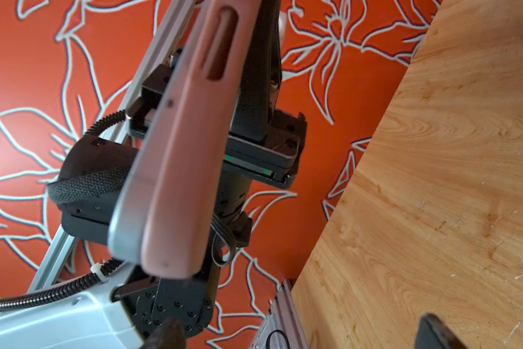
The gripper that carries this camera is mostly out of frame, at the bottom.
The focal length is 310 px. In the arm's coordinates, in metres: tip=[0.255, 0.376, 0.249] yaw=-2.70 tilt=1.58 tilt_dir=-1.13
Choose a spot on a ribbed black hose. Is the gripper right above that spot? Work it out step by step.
Ribbed black hose: at (55, 293)
Where the gripper would land: below the image
Offset right in the image: about -0.210 m
Offset up in the image: about 0.119 m
Image right, in the arm's axes = (cos(yaw), sin(yaw)) = (cos(-2.70), sin(-2.70)) = (-0.904, -0.427)
Image up, in the arm's axes = (-sin(yaw), cos(yaw)) = (0.427, -0.904)
Move = offset right * image right + offset up * image up = -0.210 * (-0.904, -0.427) + 0.119 * (0.427, -0.904) = (0.241, -0.018) m
Goal = tip + move = (0.255, 0.376) + (0.241, -0.018) = (0.496, 0.358) m
Length of the move = sqrt(0.241^2 + (-0.018)^2) = 0.242 m
Lined up (within 0.02 m)? 0.242 >= 0.02, so no
